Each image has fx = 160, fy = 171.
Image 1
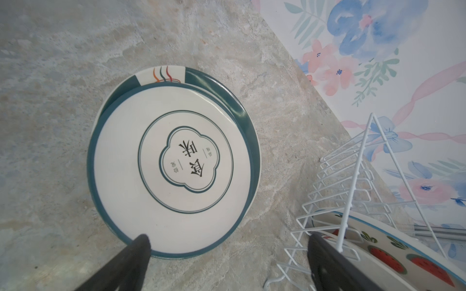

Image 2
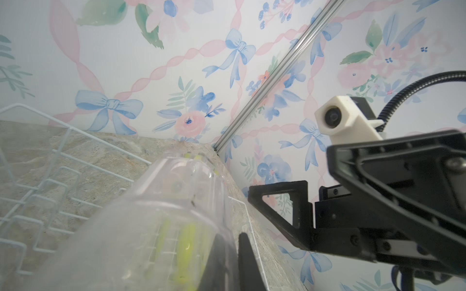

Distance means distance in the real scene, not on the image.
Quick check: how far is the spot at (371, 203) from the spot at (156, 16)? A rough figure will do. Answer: 45 centimetres
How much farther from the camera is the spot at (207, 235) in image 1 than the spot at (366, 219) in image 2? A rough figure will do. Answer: 4 centimetres
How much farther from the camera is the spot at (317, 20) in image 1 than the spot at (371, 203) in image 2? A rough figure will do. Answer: 28 centimetres
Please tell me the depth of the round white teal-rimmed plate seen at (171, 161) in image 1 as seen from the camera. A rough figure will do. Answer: 18 centimetres
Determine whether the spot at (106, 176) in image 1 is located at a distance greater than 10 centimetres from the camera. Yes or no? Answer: yes
